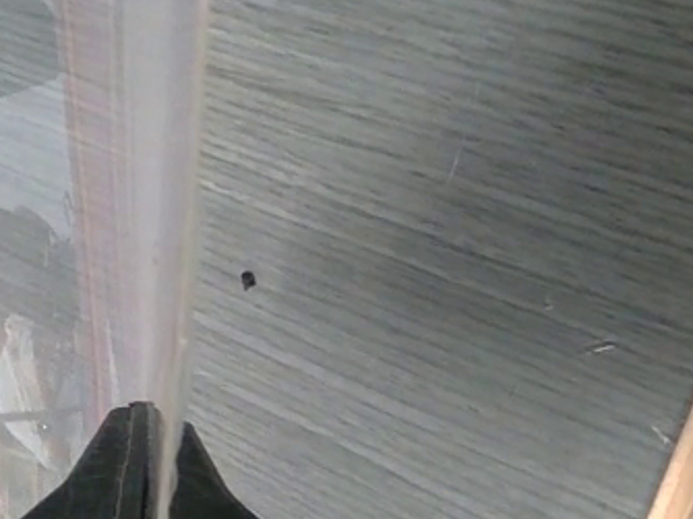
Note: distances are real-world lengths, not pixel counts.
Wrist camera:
distance from the spot at pixel x=433, y=445 to the spot at pixel x=514, y=290? Roughly is fine. Say it as you would aloud.

four centimetres

The spot at pixel x=259, y=470 farther than the spot at pixel x=514, y=290 by? Roughly is fine. Say it as you would aloud.

five centimetres

What is the true 3D distance from the spot at pixel x=344, y=145 to the spot at pixel x=503, y=480? Roughly is fine. Say it as you would aloud.

seven centimetres

Find the depth of the spot at pixel x=433, y=445. Roughly is fine. Say it as you would aloud.

seventeen centimetres

For this image, is the spot at pixel x=503, y=480 less than 22 centimetres away from the camera?

yes

Need depth of the spot at pixel x=344, y=145 from the camera. Roughly is fine. Say it as you would aloud.

fifteen centimetres

How far does the spot at pixel x=259, y=470 sit from the spot at pixel x=118, y=135? Roughly is fine. Say it as you would aloud.

eight centimetres

I want to know how far the spot at pixel x=667, y=489 is from the camera. Roughly is fine. Say it as you would aloud.

fifteen centimetres

